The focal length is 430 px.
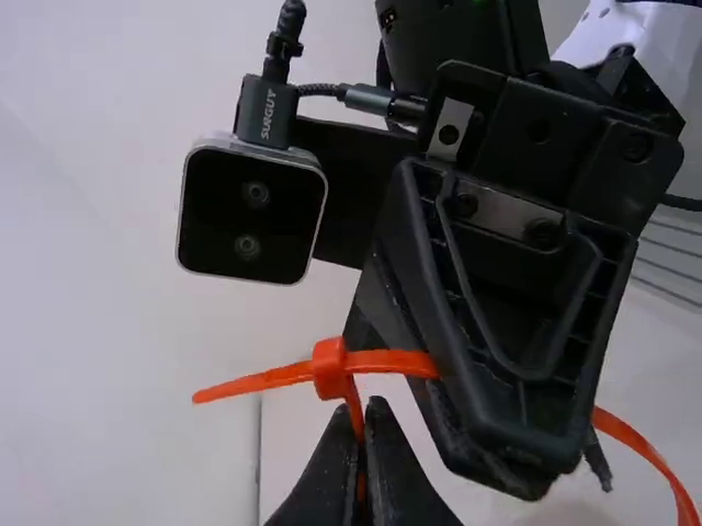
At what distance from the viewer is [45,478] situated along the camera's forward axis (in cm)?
40.6

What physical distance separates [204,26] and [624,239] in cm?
81.1

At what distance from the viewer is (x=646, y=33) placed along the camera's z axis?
21.4cm

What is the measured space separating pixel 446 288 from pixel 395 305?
0.051ft

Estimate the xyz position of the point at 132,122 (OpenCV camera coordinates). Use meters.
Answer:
(-0.402, -0.256, 0.748)

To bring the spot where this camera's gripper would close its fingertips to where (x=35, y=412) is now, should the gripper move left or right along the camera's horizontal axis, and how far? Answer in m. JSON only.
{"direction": "left", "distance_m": 0.336}

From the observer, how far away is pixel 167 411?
634 millimetres

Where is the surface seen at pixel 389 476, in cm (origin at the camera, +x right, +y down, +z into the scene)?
(0.4, 3.0, 6.2)

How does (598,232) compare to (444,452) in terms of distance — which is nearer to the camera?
(444,452)

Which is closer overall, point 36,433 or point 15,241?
point 36,433

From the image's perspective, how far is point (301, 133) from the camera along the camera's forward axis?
137 mm

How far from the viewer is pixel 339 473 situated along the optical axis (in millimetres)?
63

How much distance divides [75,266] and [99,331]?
0.12 meters

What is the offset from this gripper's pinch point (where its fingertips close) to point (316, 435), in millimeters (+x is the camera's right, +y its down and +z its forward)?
(-77, 256, 642)

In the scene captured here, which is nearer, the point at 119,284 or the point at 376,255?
the point at 376,255

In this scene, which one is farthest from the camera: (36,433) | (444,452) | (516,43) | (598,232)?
(36,433)

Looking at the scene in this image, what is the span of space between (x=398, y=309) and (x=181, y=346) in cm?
78.8

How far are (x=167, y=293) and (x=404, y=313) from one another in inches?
34.00

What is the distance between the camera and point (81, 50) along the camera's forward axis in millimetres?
698

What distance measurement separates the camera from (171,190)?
797mm

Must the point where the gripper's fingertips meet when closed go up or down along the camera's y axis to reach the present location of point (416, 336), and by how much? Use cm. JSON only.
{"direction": "up", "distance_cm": 2.1}

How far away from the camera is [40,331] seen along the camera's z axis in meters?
0.51

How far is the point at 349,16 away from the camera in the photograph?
76.5cm

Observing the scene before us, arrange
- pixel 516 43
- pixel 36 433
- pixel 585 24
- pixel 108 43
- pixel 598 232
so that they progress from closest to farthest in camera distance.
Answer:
1. pixel 598 232
2. pixel 516 43
3. pixel 585 24
4. pixel 36 433
5. pixel 108 43

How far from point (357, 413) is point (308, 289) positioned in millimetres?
839

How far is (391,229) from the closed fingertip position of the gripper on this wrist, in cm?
4.6

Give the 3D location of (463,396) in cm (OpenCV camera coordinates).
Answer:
(1.5, 1.9, 6.1)
